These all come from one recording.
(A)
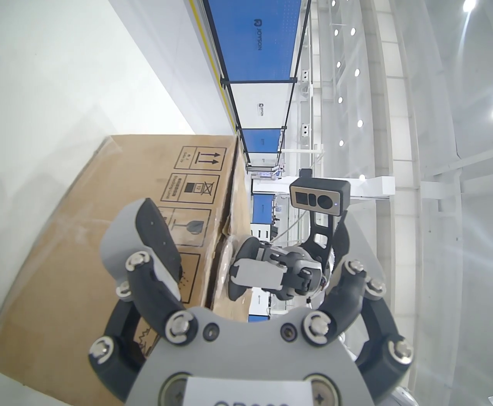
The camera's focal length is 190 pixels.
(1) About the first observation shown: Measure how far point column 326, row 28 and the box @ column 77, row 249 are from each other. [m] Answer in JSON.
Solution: {"estimate_m": 7.45}
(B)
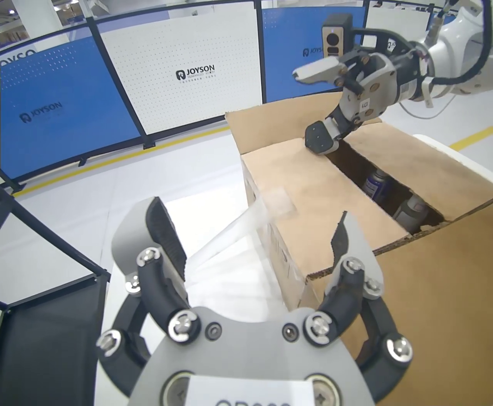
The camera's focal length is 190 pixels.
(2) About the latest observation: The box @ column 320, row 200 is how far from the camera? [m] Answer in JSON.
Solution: {"estimate_m": 0.23}
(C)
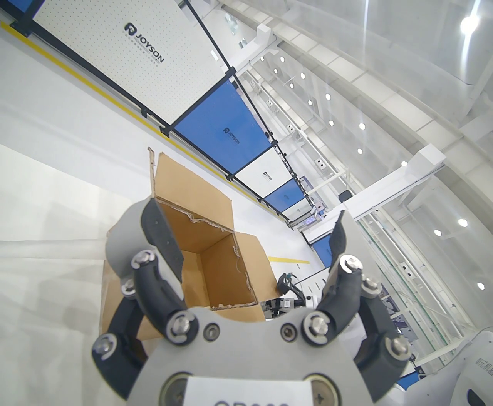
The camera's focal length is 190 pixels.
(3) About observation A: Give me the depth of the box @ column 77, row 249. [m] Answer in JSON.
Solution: {"estimate_m": 0.14}
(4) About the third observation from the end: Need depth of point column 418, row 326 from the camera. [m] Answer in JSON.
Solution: {"estimate_m": 3.38}
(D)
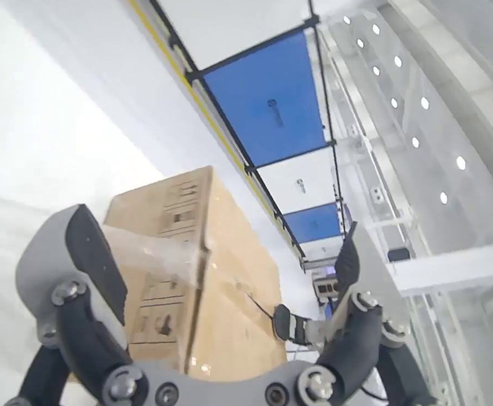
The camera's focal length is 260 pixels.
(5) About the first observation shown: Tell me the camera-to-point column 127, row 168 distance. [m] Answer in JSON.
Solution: {"estimate_m": 0.17}
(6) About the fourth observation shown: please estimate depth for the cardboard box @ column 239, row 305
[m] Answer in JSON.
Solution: {"estimate_m": 0.30}
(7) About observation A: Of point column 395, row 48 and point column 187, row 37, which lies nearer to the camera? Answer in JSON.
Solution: {"estimate": "point column 187, row 37"}
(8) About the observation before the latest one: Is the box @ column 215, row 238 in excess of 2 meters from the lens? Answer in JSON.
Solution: {"estimate": false}
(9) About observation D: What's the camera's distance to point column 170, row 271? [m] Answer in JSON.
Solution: {"estimate_m": 0.24}
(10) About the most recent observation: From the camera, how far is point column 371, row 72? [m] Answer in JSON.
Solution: {"estimate_m": 6.28}
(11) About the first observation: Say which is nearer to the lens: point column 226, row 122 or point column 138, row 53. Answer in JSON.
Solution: {"estimate": "point column 138, row 53"}
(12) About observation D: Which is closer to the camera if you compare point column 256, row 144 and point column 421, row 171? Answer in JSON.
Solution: {"estimate": "point column 256, row 144"}
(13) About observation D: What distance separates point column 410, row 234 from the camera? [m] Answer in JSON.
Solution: {"estimate_m": 5.76}
